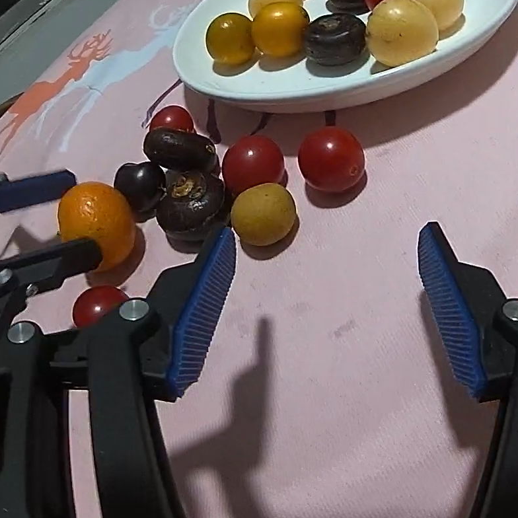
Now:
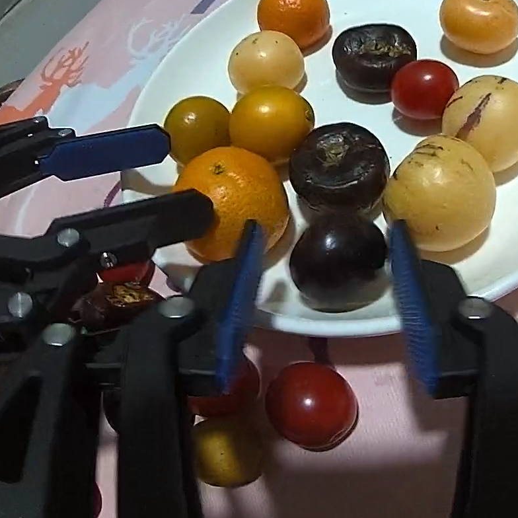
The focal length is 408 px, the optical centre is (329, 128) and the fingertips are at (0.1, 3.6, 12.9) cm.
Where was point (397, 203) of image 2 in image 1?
[374, 25]
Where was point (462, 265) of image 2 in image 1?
[416, 62]
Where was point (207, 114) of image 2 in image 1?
[239, 21]
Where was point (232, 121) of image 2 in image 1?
[253, 25]
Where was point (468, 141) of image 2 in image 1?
[416, 0]
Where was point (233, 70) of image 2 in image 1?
[252, 3]
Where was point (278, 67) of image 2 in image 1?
out of view
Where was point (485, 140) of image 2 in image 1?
[428, 1]
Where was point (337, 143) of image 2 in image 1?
[332, 21]
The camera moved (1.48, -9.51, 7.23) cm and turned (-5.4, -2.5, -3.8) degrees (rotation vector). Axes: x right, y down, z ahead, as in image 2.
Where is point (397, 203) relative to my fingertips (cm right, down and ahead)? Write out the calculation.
Same point in image 1: (374, 25)
Lens distortion: small
Corrected for the turn = (374, 25) rotated by (5.4, 2.5, 3.8) degrees = (402, -14)
Shift in y = -14 - 203 = -217 px
Pixels from centre = -14 - 128 = -142 px
Depth = (focal length · move down - pixels from centre · move ahead) / shift = (408 · (-9.51) - (-142) · 7.23) / (-217) = (-3880.08 - (-1026.66)) / (-217) = -2853.42 / (-217) = 13.1 cm
Right of the camera = (x - centre x) · depth / focal length = (397 - 329) · 13.1 / 408 = 2.2 cm
Down from the camera = (y - centre y) · depth / focal length = (203 - 128) · 13.1 / 408 = 2.4 cm
Offset = (right, down, depth) - fingertips = (2.2, 2.4, 13.1) - (0.1, 3.6, 12.9) = (2.1, -1.2, 0.2) cm
Between the fingers? maybe
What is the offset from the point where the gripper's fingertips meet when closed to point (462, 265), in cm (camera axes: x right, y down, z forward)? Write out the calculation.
Same point in image 1: (416, 62)
Lens distortion: large, but it has little effect on this depth
Corrected for the turn = (416, 62) rotated by (5.4, 2.5, 3.8) degrees = (442, 28)
Shift in y = 28 - 265 = -237 px
Pixels from centre = 28 - 128 = -100 px
Depth = (focal length · move down - pixels from centre · move ahead) / shift = (408 · (-9.51) - (-100) · 7.23) / (-237) = (-3880.08 - (-723)) / (-237) = -3157.08 / (-237) = 13.3 cm
Right of the camera ≈ 4.7 cm
Down from the camera ≈ 4.8 cm
Offset = (right, down, depth) - fingertips = (4.7, 4.8, 13.3) - (0.1, 3.6, 12.9) = (4.6, 1.2, 0.4) cm
Between the fingers? maybe
